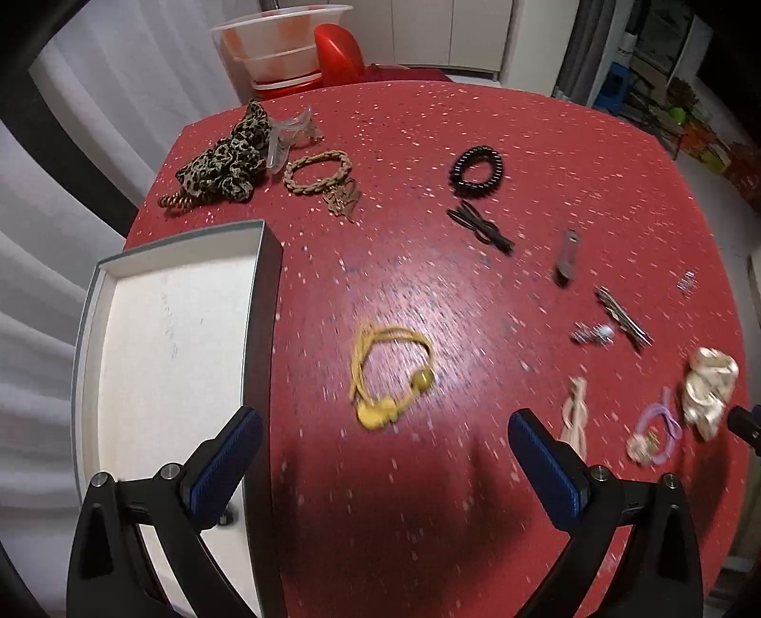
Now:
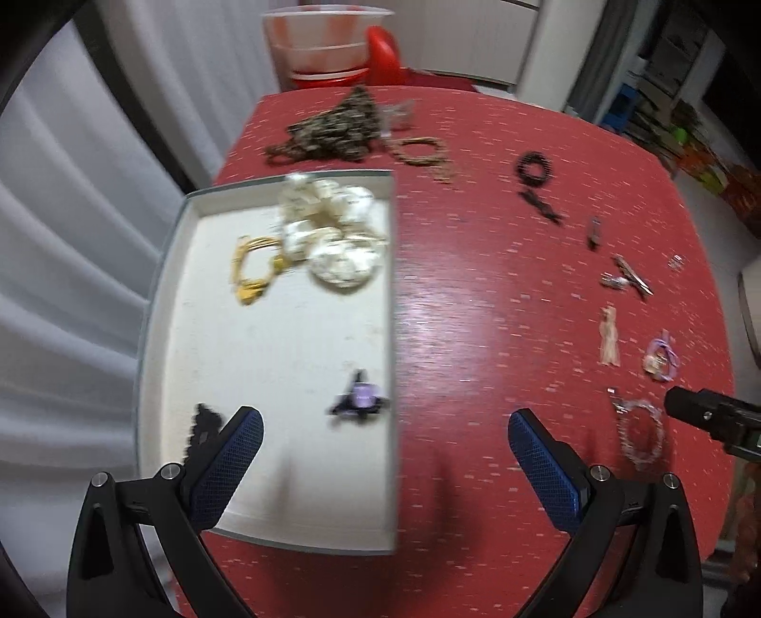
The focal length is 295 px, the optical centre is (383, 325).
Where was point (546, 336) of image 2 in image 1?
[467, 434]
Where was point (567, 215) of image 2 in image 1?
[523, 235]
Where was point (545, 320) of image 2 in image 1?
[467, 410]
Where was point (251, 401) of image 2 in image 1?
hidden
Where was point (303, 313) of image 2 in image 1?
[176, 403]
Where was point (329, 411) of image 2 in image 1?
hidden
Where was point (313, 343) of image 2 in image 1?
[186, 437]
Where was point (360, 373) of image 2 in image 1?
hidden
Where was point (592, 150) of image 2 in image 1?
[571, 135]
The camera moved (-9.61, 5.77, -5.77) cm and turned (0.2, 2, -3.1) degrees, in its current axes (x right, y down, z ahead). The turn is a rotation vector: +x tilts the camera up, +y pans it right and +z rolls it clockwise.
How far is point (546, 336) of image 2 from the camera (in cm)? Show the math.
In image 1: (467, 434)
Lens distortion: too large to triangulate
Estimated depth ≈ 21.9 cm
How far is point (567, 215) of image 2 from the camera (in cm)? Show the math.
In image 1: (523, 235)
Lens distortion: too large to triangulate
Estimated depth ≈ 25.9 cm
